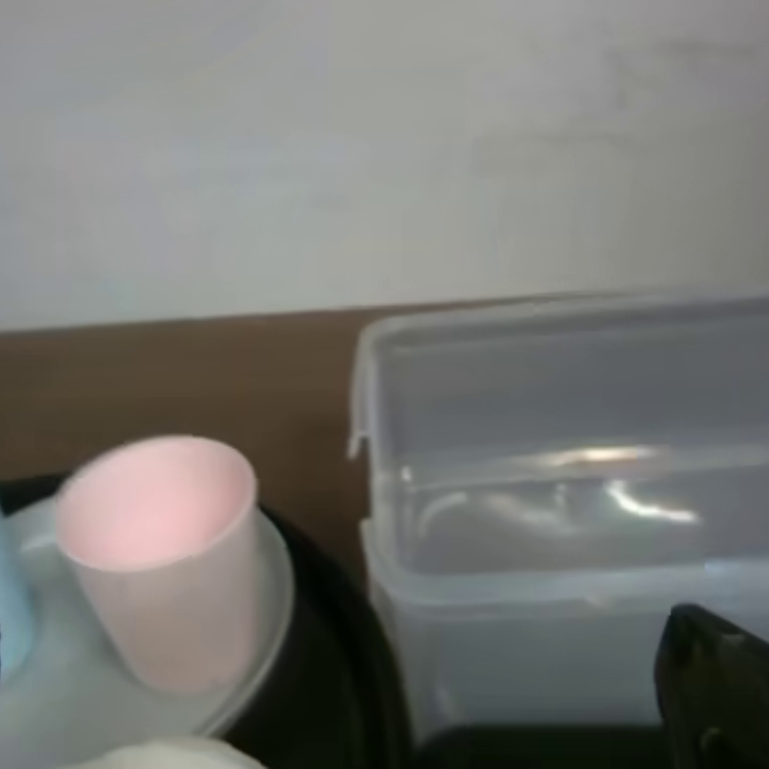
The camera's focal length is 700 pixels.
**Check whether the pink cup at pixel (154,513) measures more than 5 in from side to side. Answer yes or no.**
No

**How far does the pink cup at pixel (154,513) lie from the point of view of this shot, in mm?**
301

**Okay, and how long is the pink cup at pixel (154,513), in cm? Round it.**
10

